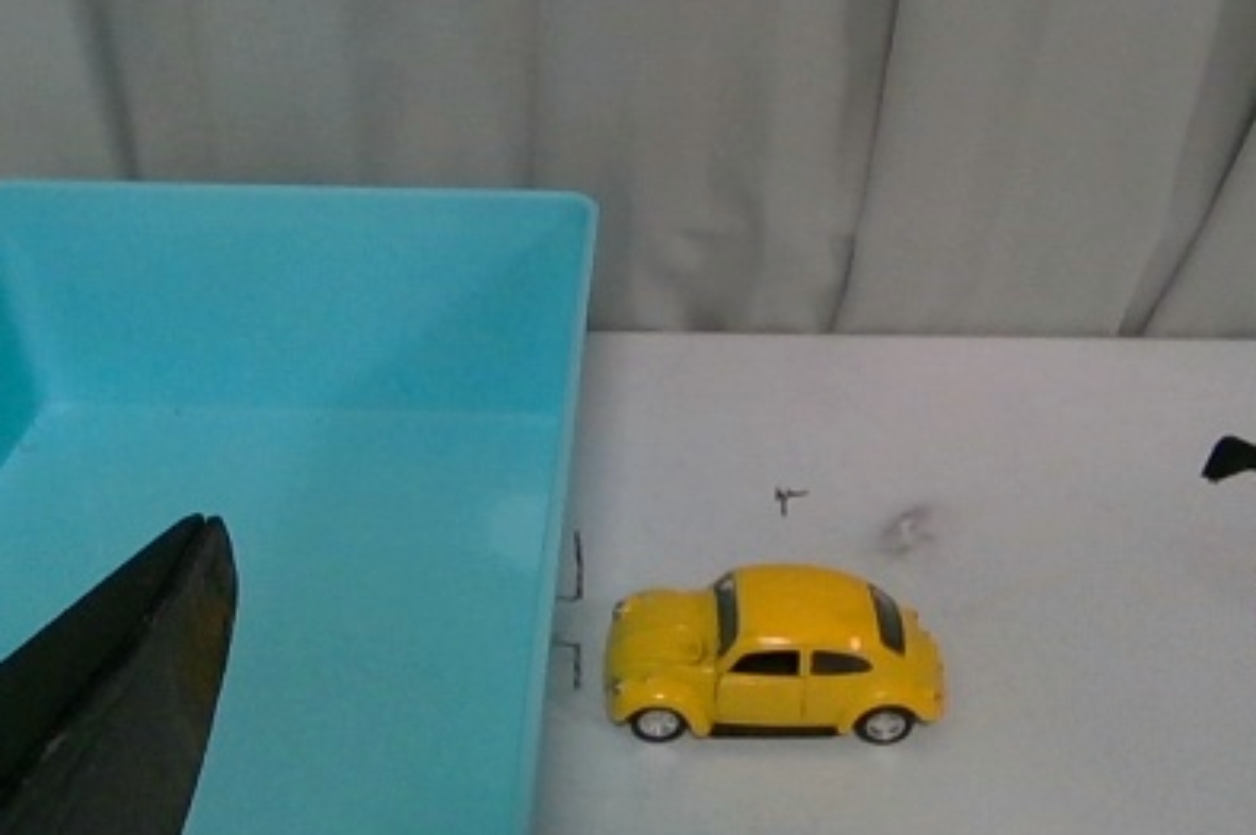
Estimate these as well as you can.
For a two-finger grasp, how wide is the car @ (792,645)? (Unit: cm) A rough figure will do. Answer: Approximately 5 centimeters
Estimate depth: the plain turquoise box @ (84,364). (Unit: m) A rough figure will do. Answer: Approximately 0.52 meters
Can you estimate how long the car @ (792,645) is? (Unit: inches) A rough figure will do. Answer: Approximately 4 inches
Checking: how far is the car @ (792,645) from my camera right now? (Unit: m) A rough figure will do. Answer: Approximately 0.37 meters
